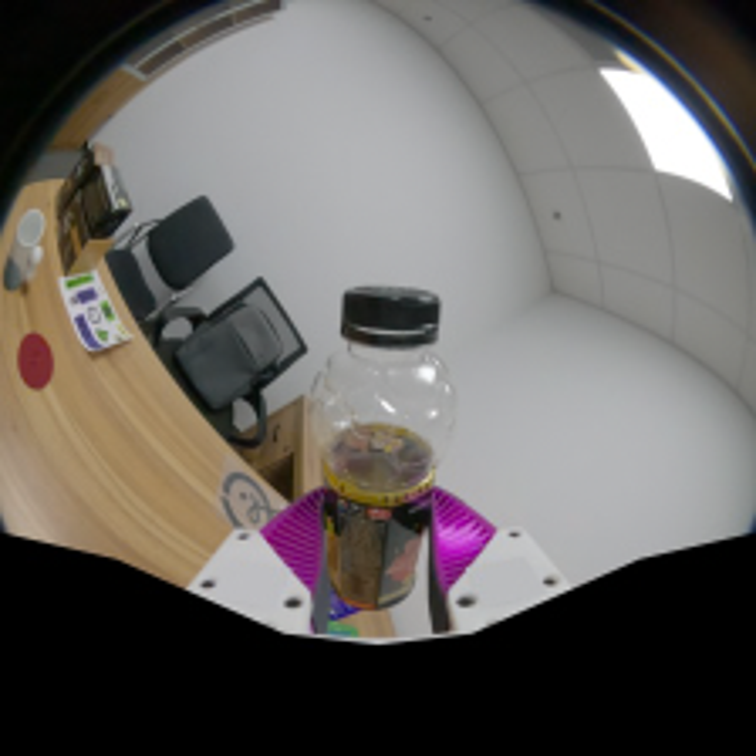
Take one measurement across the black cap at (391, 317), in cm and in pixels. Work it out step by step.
Actual size: about 3.2 cm
Endpoints: (342, 317), (437, 317)
Size in pixels = 437 - 342 = 95 px
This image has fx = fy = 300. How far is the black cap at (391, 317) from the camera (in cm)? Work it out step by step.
Depth = focal length * actual size / size in pixels = 300 * 3.2 / 95 = 10.1 cm
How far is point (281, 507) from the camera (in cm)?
68.0
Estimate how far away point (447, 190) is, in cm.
151.6
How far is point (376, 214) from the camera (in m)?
1.50
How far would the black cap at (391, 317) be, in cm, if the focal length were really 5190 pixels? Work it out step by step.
Depth = focal length * actual size / size in pixels = 5190 * 3.2 / 95 = 174.8 cm
